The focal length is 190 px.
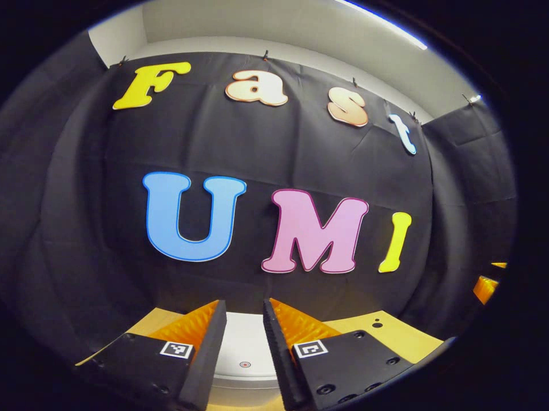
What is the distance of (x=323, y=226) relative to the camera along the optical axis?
0.601m

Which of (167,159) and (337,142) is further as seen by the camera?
(337,142)

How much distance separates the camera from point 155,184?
49.3cm

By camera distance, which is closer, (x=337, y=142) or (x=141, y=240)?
(x=141, y=240)

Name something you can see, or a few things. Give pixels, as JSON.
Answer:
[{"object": "wooden desktop", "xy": [393, 337]}, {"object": "garbage bin", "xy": [245, 357]}]

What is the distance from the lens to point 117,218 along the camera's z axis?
47.2 centimetres

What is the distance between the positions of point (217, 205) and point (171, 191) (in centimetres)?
15.8

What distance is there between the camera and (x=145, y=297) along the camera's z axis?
19.86 inches

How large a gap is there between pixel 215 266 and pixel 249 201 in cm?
26.9

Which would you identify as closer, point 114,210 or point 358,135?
point 114,210

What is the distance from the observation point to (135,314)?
48.8 centimetres

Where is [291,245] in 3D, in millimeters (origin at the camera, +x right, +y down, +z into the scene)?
(58, 148, 584)

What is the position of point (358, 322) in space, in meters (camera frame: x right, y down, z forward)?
(0.437, 0.616, 0.631)

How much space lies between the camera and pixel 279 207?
1.882 ft

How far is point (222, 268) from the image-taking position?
1.807ft

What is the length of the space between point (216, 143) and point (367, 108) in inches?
26.50

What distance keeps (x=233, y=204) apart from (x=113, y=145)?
54.4 cm

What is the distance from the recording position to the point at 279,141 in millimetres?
569
